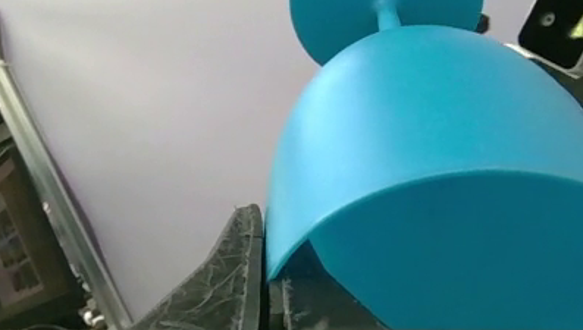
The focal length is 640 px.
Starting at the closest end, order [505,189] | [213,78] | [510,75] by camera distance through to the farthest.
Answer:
[505,189]
[510,75]
[213,78]

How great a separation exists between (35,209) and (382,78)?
0.820 metres

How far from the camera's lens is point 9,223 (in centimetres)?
87.5

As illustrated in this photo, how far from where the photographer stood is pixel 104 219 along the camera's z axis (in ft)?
2.882

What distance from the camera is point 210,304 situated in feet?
0.292

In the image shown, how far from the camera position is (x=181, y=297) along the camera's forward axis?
93mm

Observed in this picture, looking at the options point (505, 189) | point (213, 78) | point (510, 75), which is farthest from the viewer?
point (213, 78)

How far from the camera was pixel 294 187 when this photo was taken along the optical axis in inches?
4.45

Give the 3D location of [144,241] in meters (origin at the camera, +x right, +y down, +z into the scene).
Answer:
(-0.204, 0.105, 0.877)

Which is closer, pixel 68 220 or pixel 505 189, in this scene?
pixel 505 189

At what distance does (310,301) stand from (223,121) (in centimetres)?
76.8

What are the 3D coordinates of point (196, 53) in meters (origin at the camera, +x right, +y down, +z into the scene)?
(-0.128, -0.149, 0.842)

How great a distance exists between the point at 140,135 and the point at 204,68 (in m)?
0.128

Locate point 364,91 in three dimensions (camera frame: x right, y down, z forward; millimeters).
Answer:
(14, -14, 123)

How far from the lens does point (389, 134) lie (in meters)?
0.105

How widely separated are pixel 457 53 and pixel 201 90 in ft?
2.434

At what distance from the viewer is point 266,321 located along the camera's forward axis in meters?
0.087

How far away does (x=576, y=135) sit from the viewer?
10.7 cm

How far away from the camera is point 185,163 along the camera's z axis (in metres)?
0.860

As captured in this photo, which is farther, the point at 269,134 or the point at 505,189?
the point at 269,134

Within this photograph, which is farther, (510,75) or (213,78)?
(213,78)

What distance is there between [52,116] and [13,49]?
0.107m

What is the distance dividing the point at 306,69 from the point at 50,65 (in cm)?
35.1
